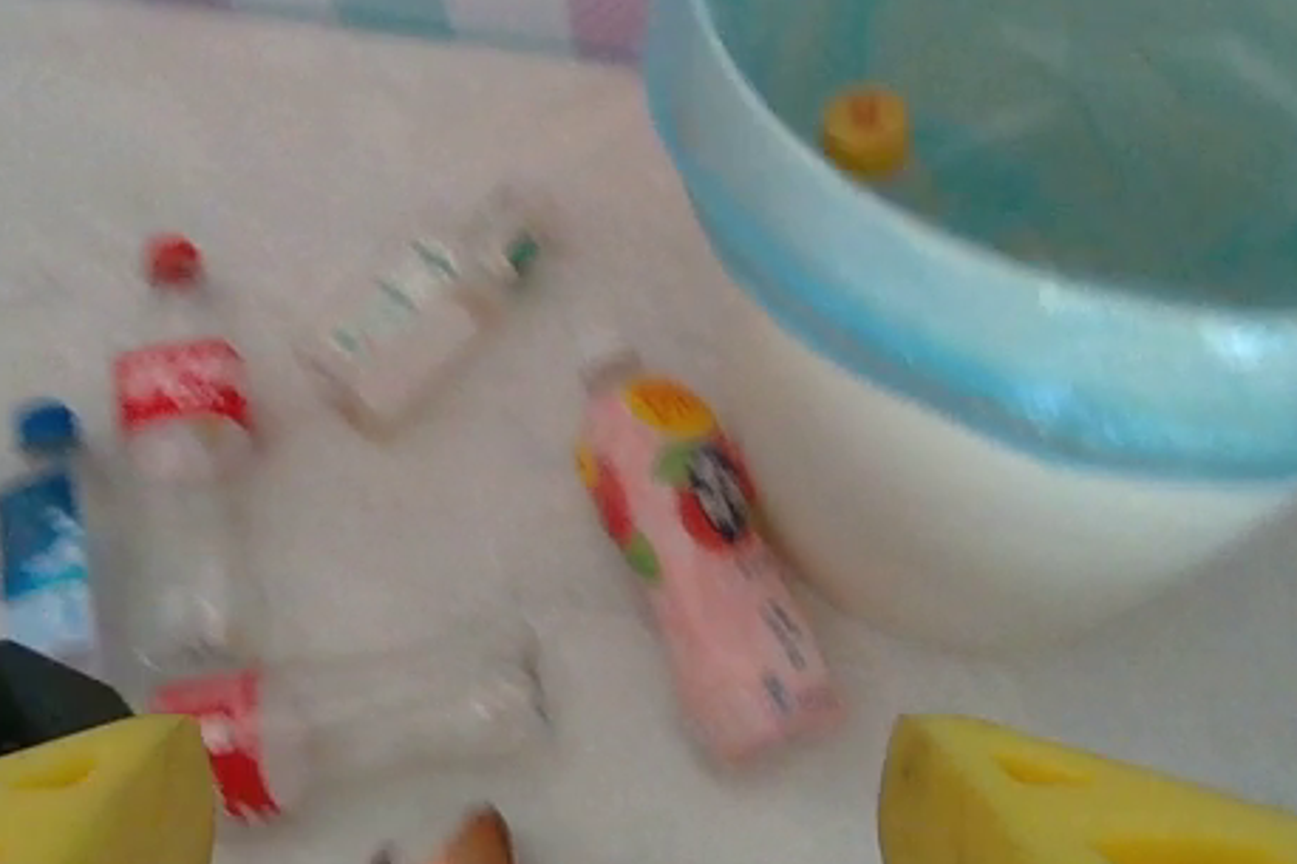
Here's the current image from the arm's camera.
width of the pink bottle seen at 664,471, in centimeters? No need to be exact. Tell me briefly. The pink bottle seen at 664,471 has a width of 5 cm.
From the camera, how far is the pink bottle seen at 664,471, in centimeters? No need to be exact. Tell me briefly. The pink bottle seen at 664,471 is at a depth of 48 cm.
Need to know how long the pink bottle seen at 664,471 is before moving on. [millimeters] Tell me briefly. Taking its longest dimension, the pink bottle seen at 664,471 measures about 195 mm.
